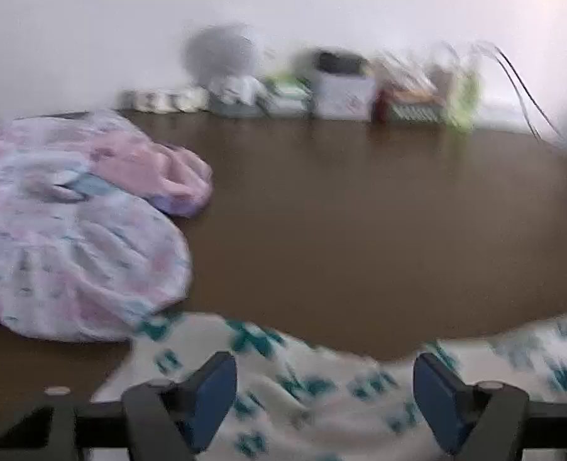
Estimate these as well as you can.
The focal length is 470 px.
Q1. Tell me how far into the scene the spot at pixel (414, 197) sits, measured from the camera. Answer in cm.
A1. 45.8 centimetres.

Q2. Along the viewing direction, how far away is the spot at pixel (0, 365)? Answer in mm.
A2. 222 millimetres.

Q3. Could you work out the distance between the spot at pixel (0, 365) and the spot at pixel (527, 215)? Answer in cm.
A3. 48.8 centimetres.

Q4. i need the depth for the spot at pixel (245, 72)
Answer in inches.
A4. 25.8 inches.

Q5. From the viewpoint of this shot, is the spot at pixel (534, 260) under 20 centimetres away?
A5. No.

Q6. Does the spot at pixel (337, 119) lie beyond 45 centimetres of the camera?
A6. Yes.

